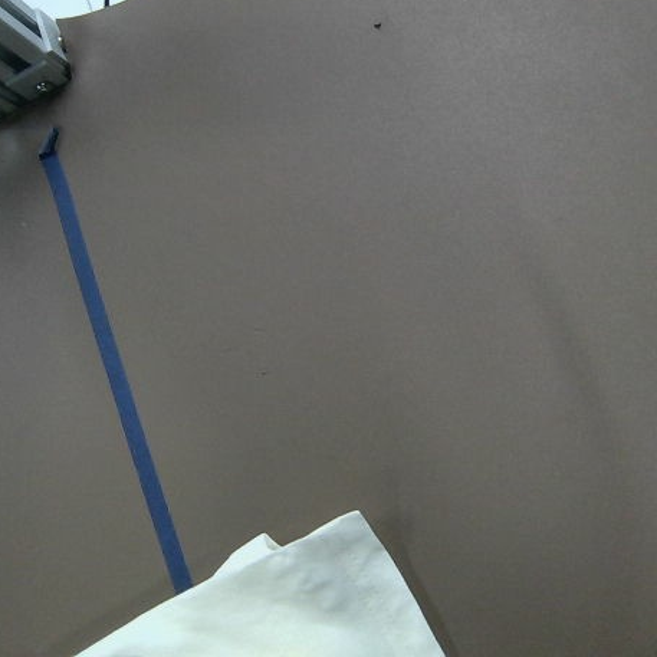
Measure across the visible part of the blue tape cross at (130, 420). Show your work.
Actual size ≈ 24.7 cm
Edge pixels: (47, 138), (181, 591)
Apparent size = √((181 − 47)² + (591 − 138)²) = 472 px
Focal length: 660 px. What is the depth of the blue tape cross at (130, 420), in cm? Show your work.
Depth = focal length × actual size ÷ apparent size = 660 × 24.7 ÷ 472 = 34.5 cm
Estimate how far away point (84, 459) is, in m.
0.342
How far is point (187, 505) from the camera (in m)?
0.325
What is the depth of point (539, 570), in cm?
28.1
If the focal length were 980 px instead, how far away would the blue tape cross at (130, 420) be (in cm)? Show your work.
Depth = focal length × actual size ÷ apparent size = 980 × 24.7 ÷ 472 = 51.3 cm
